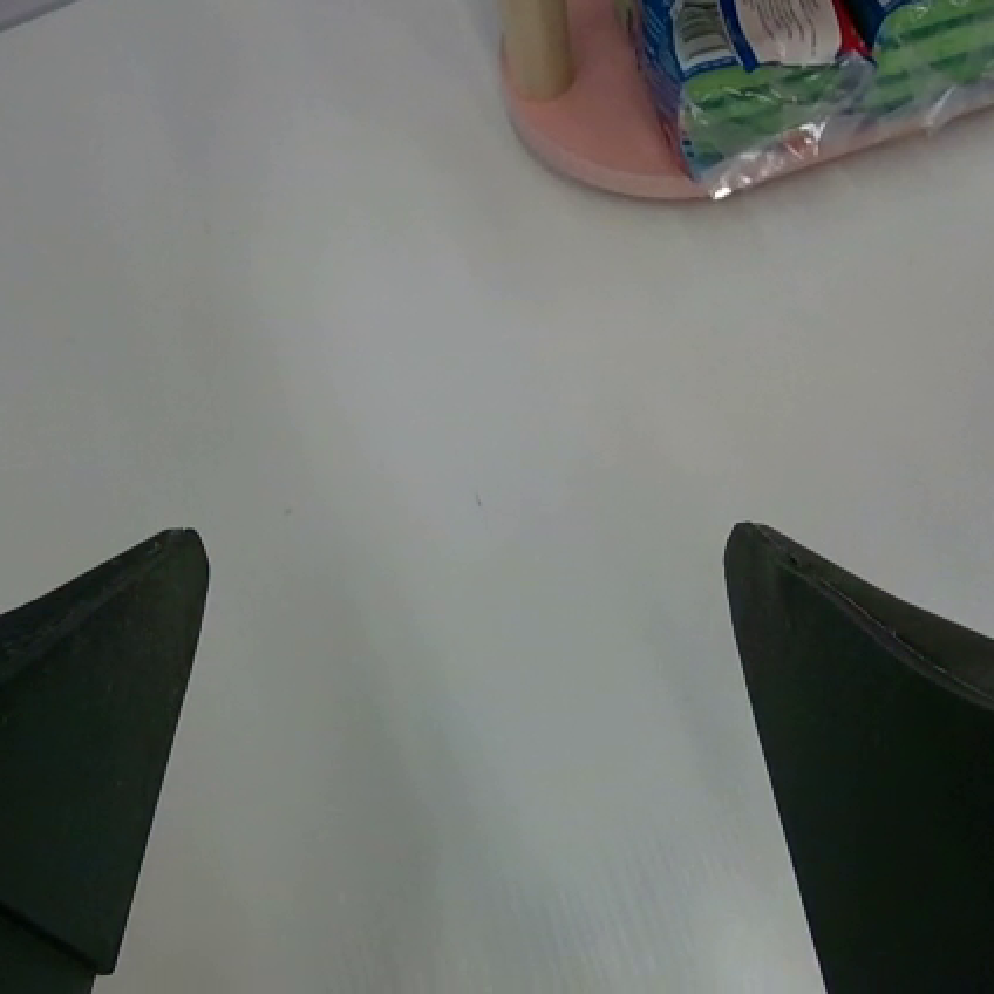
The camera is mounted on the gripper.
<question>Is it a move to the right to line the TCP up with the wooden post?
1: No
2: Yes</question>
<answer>2</answer>
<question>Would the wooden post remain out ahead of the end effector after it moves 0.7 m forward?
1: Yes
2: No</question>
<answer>2</answer>
